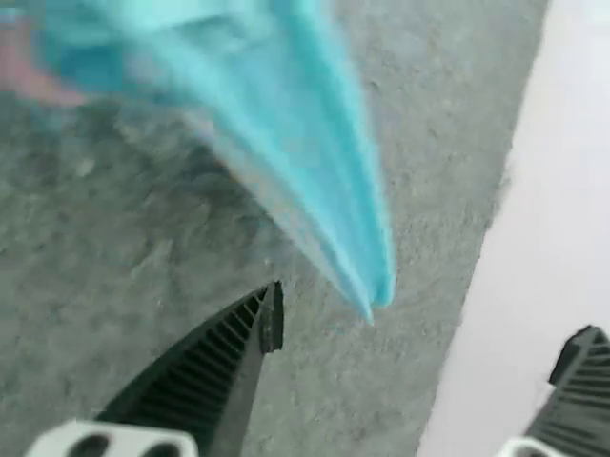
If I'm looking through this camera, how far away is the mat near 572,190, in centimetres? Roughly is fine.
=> Around 42cm.
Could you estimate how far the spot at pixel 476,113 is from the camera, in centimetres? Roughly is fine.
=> Around 42cm.
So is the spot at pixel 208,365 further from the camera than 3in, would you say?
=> Yep.
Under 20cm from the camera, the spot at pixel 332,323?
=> Nope.
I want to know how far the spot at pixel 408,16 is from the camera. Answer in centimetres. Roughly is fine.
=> Around 33cm.
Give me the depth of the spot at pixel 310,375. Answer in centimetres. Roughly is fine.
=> Around 35cm.
